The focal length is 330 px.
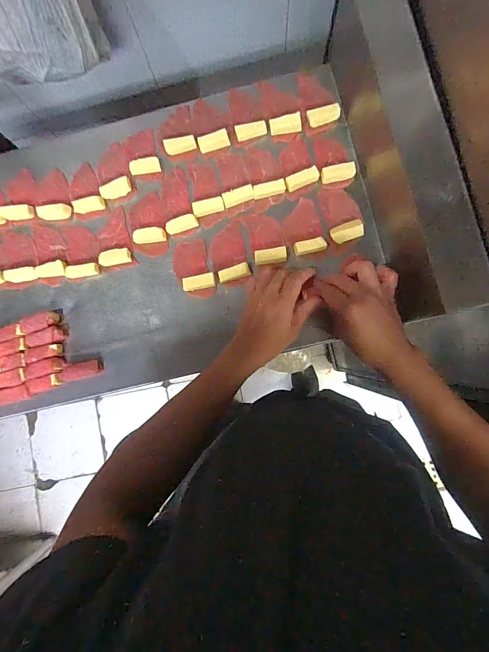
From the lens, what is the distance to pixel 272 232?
51.3 centimetres

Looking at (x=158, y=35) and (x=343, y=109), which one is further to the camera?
(x=158, y=35)

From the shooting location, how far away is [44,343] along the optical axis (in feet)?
1.64

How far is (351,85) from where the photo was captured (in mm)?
482

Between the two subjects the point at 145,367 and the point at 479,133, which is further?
the point at 145,367

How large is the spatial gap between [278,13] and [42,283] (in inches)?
27.69

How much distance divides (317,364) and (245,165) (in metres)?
1.00

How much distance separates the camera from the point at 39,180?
539mm

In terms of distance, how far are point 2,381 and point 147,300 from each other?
0.810 feet

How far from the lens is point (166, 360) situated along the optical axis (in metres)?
0.50

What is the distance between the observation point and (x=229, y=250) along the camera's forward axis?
51.5cm

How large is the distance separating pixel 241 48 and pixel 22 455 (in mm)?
1694

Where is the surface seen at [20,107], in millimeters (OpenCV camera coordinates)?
(-518, -505, 766)

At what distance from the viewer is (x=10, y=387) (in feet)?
1.64

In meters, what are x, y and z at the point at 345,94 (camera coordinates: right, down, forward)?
(0.154, -0.353, 0.504)

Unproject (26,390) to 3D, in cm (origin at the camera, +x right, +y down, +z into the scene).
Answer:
(-32.7, 9.7, 49.7)

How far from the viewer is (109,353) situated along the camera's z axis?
50.4 cm

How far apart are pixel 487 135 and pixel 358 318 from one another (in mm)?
221

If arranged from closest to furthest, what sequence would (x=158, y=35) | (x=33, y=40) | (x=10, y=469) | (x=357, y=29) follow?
(x=357, y=29) → (x=33, y=40) → (x=158, y=35) → (x=10, y=469)

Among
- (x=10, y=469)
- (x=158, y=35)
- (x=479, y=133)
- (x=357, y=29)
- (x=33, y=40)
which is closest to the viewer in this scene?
(x=479, y=133)

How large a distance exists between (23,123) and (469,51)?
90.3 centimetres

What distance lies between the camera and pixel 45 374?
495 millimetres

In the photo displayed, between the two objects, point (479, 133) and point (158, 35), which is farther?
point (158, 35)
